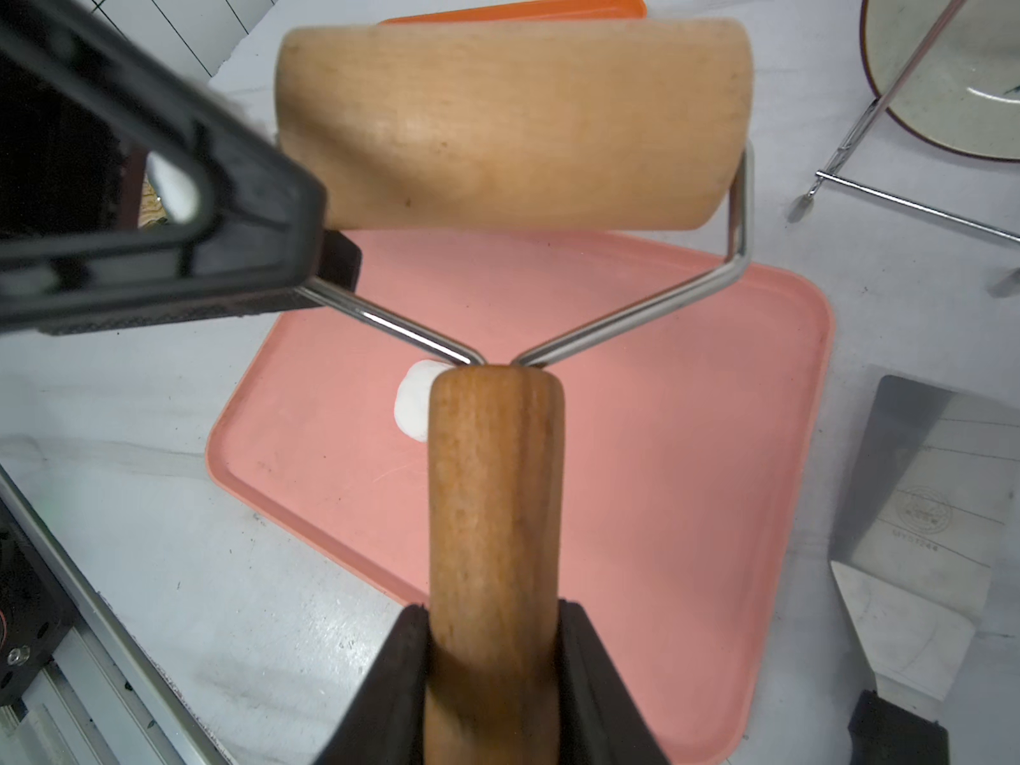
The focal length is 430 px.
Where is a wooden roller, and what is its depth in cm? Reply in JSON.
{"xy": [503, 123], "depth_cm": 7.9}
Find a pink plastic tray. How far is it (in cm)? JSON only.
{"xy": [690, 400], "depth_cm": 27.3}
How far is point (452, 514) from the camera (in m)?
0.073
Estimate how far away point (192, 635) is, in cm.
29.4
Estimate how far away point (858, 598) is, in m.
0.217
